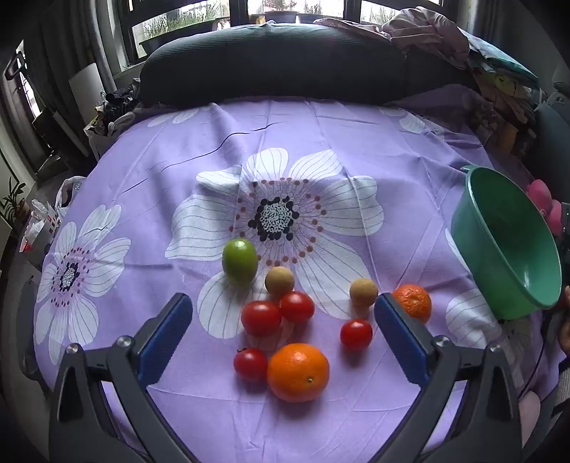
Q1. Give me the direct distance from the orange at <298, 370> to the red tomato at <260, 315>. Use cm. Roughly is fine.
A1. 5 cm

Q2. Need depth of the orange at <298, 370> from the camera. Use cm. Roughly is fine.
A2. 12 cm

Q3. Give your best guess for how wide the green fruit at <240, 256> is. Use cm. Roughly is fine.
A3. 3 cm

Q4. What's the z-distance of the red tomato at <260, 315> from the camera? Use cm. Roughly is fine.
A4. 16 cm

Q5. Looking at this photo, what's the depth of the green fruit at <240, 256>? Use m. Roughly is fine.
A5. 0.19 m

